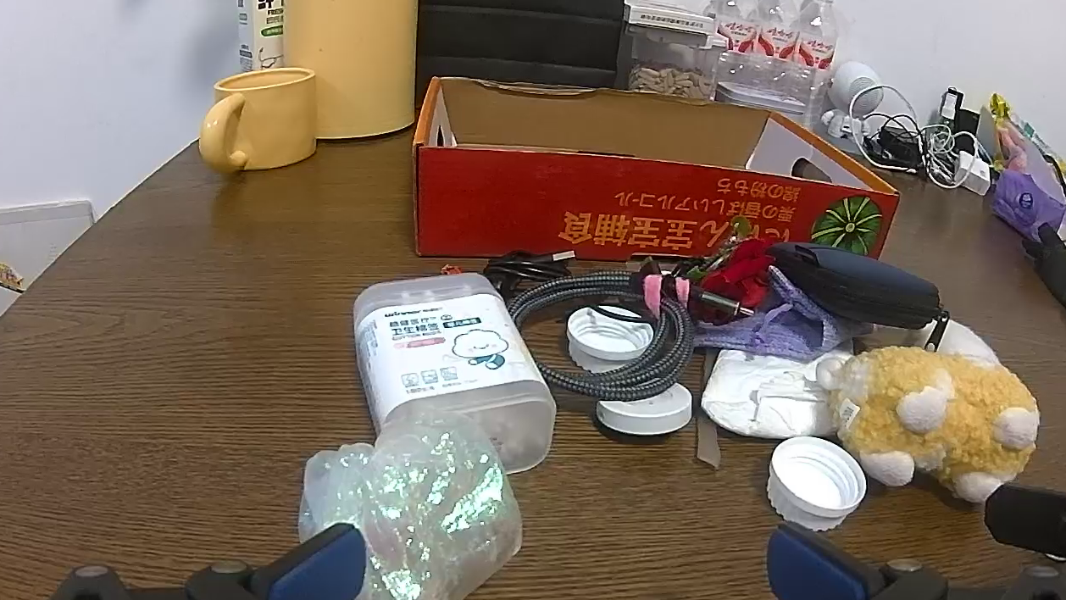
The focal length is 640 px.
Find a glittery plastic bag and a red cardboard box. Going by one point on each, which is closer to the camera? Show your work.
Glittery plastic bag: pixel (428, 497), depth ~ 15.9 cm
Red cardboard box: pixel (607, 175), depth ~ 35.5 cm
Comparison: 15.9 < 35.5
Answer: glittery plastic bag
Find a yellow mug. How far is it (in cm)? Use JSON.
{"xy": [263, 118], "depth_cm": 46.3}
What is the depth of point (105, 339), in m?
0.28
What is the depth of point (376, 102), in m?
0.56
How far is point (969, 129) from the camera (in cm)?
79.6
